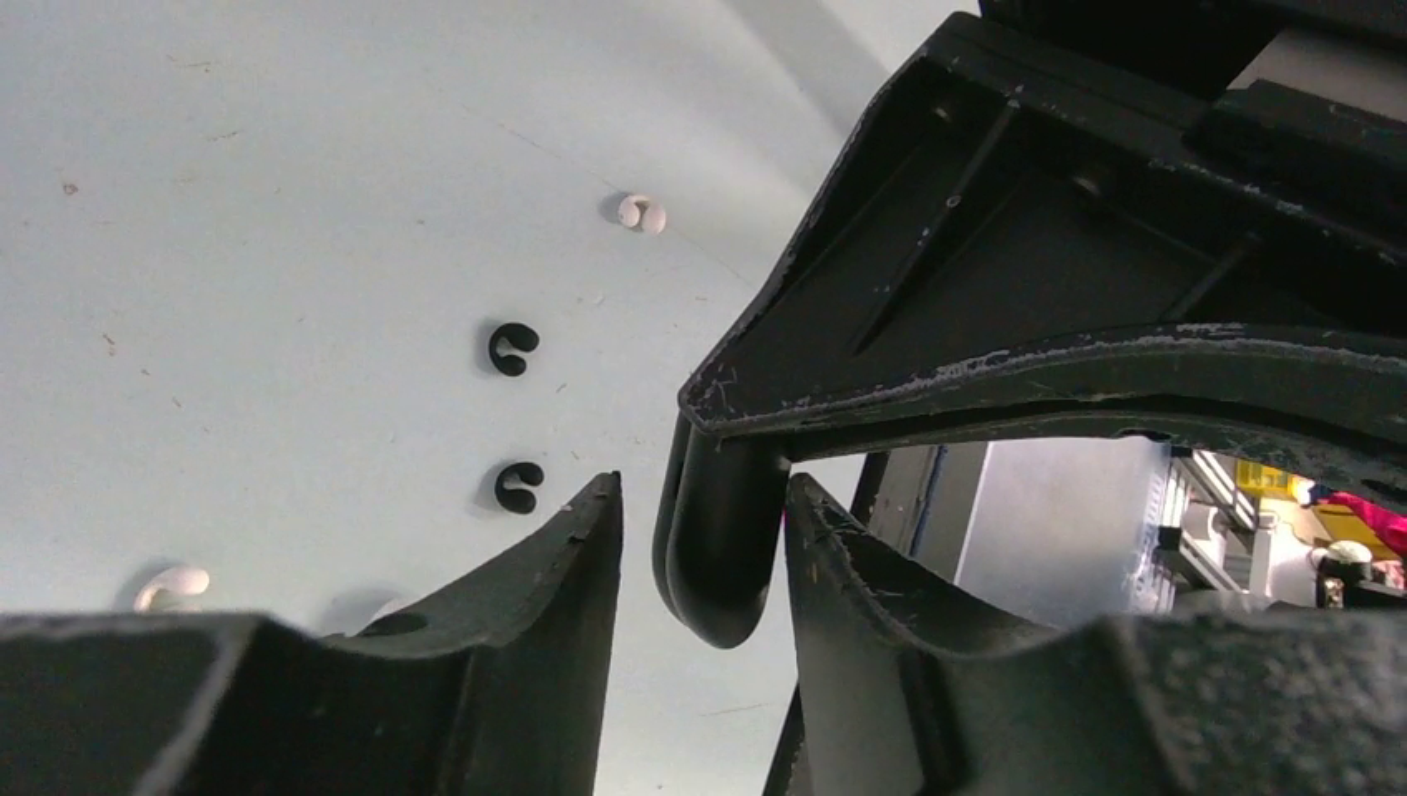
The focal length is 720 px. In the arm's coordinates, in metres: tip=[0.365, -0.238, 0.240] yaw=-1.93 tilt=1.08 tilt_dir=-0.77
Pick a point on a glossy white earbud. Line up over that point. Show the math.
Glossy white earbud: pixel (183, 581)
Going straight down, the gripper lands at: (701, 490)
Error right in the image ≈ -0.086 m
Error up in the image ≈ -0.042 m
Image right, in the arm's axes = (cos(yaw), sin(yaw)) = (cos(-1.93), sin(-1.93)) = (-0.352, -0.936)
Image up, in the arm's axes = (-sin(yaw), cos(yaw)) = (0.936, -0.352)
Move = error right * image right + error up * image up = -0.086 * (-0.352, -0.936) + (-0.042) * (0.936, -0.352) = (-0.009, 0.095) m
Target = tip + move = (0.365, -0.238) + (-0.009, 0.095) = (0.356, -0.143) m
Distance to move = sqrt((-0.009)^2 + 0.095^2) = 0.095 m
Lined up to begin with (within 0.02 m)? 0.095 >= 0.02, so no
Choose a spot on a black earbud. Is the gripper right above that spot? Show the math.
Black earbud: pixel (510, 332)
Going straight down, the gripper lands at: (701, 490)
Error right in the image ≈ 0.045 m (as if seen from straight overhead; perspective puts the point's pixel left of the landing spot)
Error up in the image ≈ 0.069 m
Image right, in the arm's axes = (cos(yaw), sin(yaw)) = (cos(-1.93), sin(-1.93)) = (-0.352, -0.936)
Image up, in the arm's axes = (-sin(yaw), cos(yaw)) = (0.936, -0.352)
Move = error right * image right + error up * image up = 0.045 * (-0.352, -0.936) + 0.069 * (0.936, -0.352) = (0.049, -0.066) m
Target = tip + move = (0.365, -0.238) + (0.049, -0.066) = (0.414, -0.304) m
Distance to move = sqrt(0.049^2 + (-0.066)^2) = 0.082 m
Lined up (within 0.02 m)? 0.082 >= 0.02, so no
